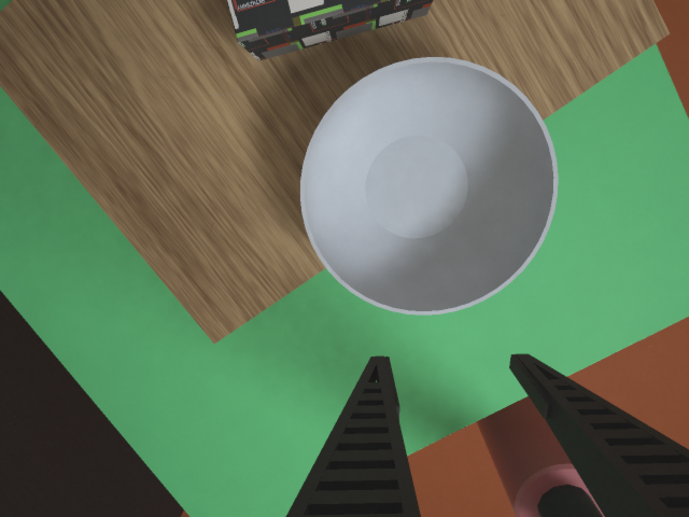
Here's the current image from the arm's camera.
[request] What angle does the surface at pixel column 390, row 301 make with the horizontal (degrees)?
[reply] 82 deg
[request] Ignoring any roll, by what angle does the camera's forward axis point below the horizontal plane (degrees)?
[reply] 76 deg
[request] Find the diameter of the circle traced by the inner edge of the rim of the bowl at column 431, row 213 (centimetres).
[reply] 16.7 centimeters
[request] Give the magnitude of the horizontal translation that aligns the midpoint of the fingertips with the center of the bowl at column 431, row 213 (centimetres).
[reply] 3.4 centimeters
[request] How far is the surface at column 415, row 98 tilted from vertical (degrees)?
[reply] 45 deg
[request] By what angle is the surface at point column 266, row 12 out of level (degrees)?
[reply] 0 deg
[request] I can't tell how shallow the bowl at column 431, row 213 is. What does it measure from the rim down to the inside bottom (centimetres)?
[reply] 6.0 centimeters
